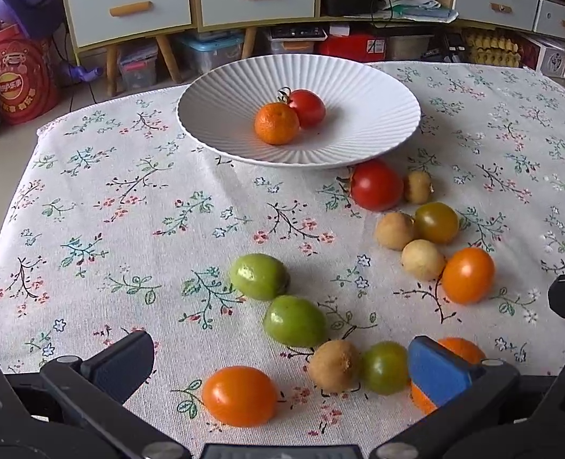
Measured from the camera, point (366, 7) is 116.3 centimetres away.
From the look of it, point (406, 118) is 31.6 centimetres from the camera.
The range from the camera to point (489, 118) is 41.6 centimetres.
